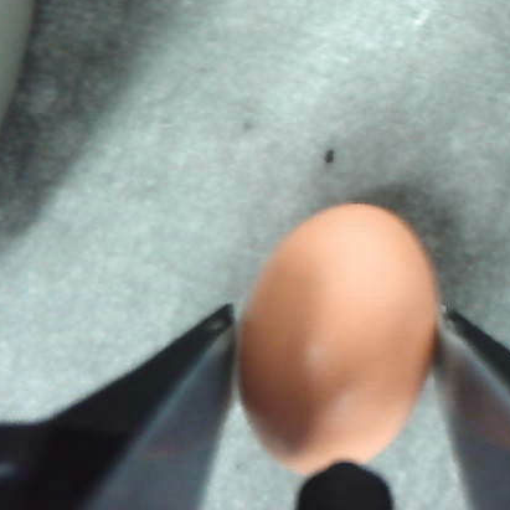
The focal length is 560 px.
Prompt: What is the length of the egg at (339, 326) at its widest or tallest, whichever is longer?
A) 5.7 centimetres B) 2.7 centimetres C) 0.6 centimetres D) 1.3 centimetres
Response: A) 5.7 centimetres

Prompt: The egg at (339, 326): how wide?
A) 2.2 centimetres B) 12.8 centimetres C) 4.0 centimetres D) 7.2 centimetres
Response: C) 4.0 centimetres

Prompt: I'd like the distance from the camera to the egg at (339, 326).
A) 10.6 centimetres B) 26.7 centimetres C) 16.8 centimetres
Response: A) 10.6 centimetres

